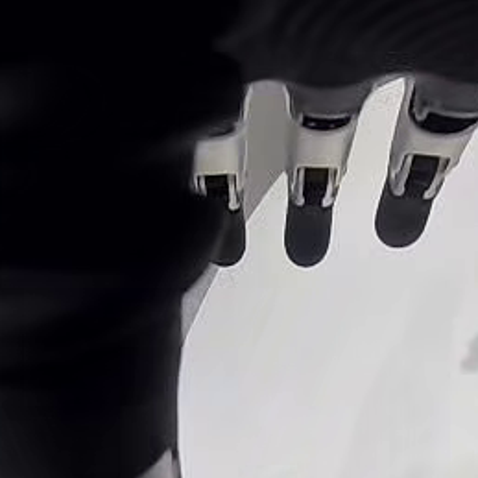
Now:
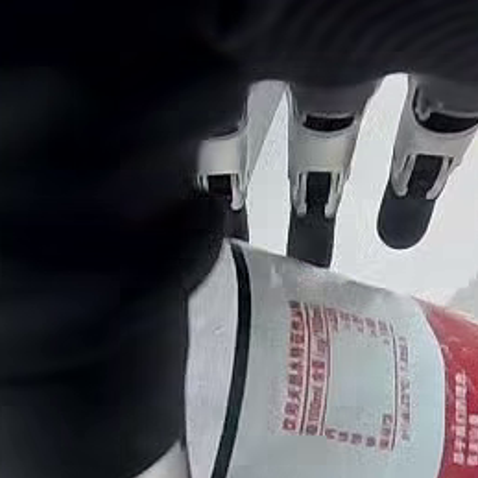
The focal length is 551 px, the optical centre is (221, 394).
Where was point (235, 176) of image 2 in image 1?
on the gripper
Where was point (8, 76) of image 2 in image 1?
on the gripper
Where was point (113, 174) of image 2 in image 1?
on the gripper
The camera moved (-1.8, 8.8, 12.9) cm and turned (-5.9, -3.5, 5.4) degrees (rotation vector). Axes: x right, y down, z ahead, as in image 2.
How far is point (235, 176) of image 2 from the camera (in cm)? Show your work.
Match in image 1: it moves with the camera, so can't triangulate
Estimated depth: about 15.0 cm
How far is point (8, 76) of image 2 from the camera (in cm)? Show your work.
Match in image 1: it moves with the camera, so can't triangulate
Estimated depth: about 4.1 cm
